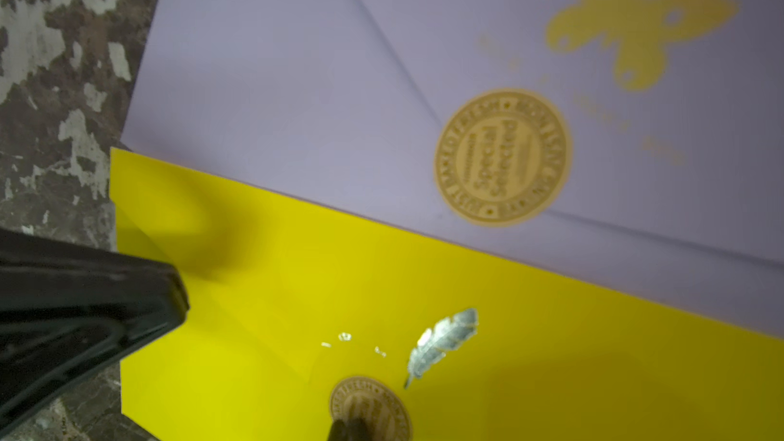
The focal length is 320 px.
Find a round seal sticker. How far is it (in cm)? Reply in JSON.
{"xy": [502, 164], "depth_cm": 6.8}
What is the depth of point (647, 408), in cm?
6.5
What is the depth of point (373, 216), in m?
0.079
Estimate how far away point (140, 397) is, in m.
0.139
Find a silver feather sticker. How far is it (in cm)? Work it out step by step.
Location: (441, 339)
Edge pixels: (407, 366), (476, 311)
Size in the image = √((476 − 407)² + (366 − 311)²) = 88 px
Physical size ≈ 2.2 cm
Distance = focal length × physical size / size in the image = 320 × 2.2 / 88 = 8.0 cm
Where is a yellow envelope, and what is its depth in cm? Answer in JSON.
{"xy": [614, 417], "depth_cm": 6.8}
